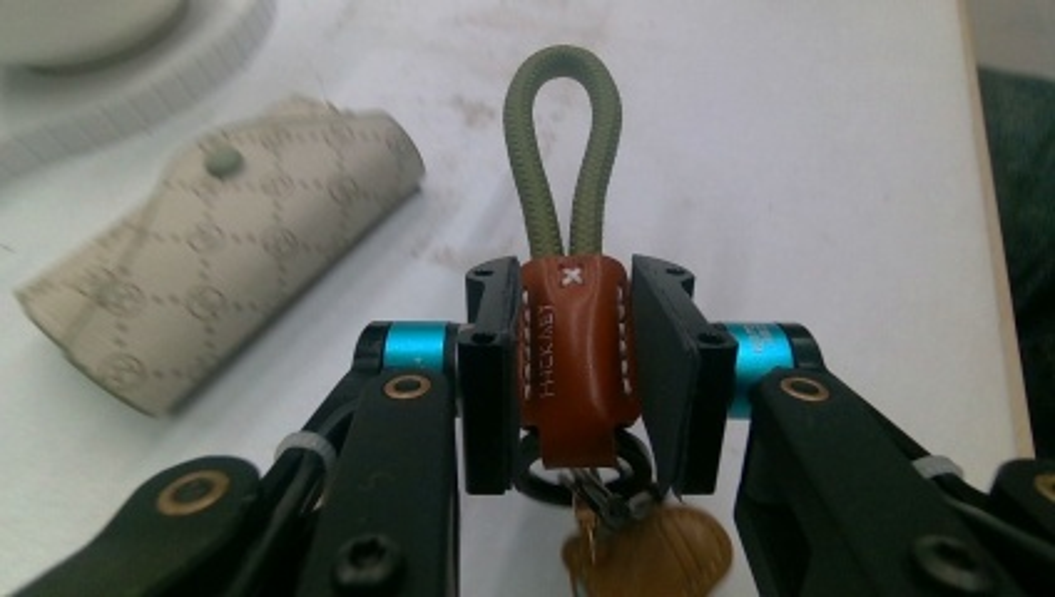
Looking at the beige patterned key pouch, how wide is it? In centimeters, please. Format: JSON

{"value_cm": 5.2}

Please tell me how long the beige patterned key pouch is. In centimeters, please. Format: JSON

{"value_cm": 10.2}

